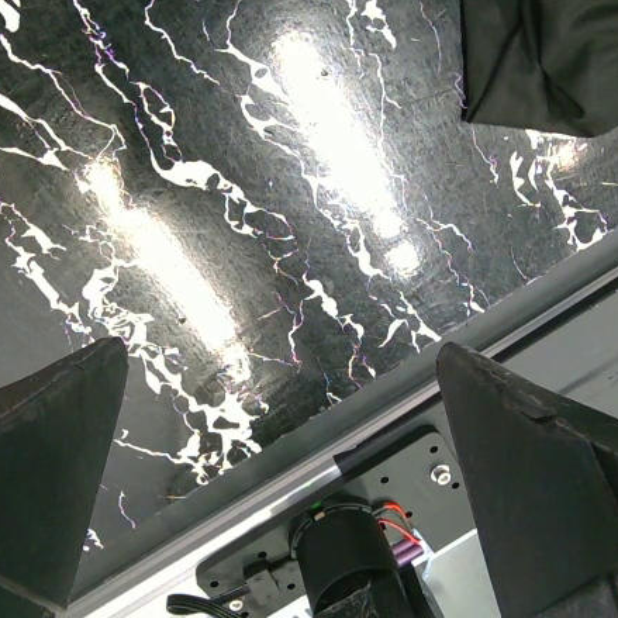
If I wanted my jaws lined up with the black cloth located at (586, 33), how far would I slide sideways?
right by 14.5 cm

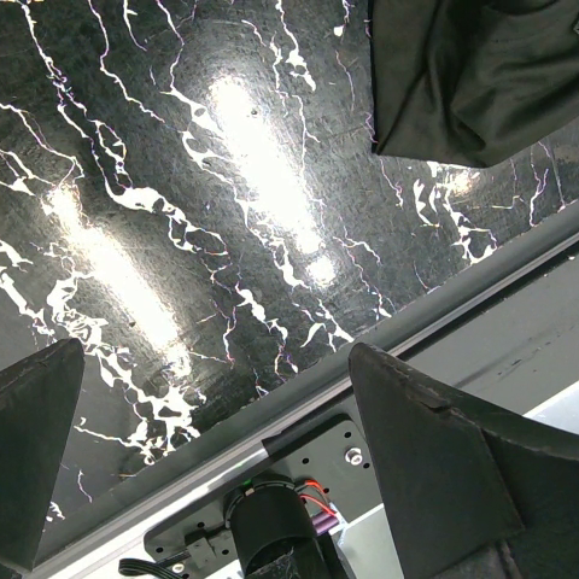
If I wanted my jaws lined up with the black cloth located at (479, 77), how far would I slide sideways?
right by 14.7 cm

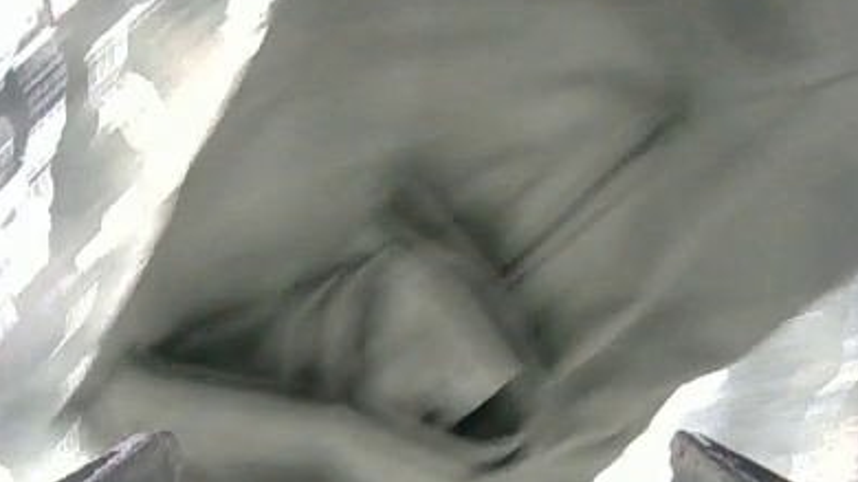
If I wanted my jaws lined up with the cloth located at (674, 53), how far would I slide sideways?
right by 8.3 cm

